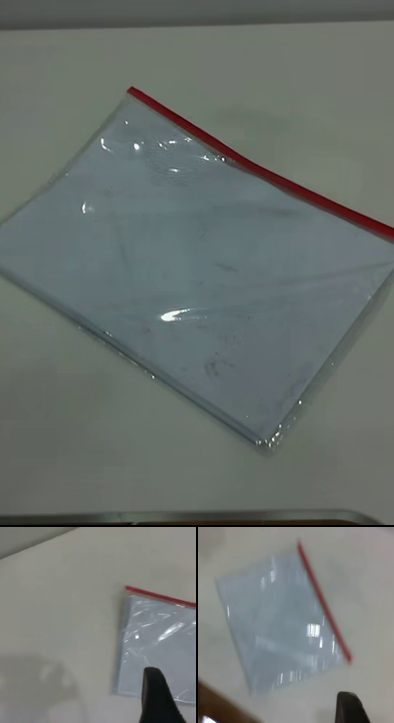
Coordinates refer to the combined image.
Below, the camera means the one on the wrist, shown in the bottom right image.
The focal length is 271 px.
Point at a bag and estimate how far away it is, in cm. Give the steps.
Position in the image: (278, 625)
Endpoints: (252, 566), (303, 679)
Apparent size = sqrt((303 - 252)**2 + (679 - 566)**2) = 124 px
True size ~ 30.5 cm
Depth = focal length * true size / apparent size = 271 * 30.5 / 124 = 66.7 cm
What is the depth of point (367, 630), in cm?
60.1
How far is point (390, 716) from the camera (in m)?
0.551
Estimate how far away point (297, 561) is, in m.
0.666
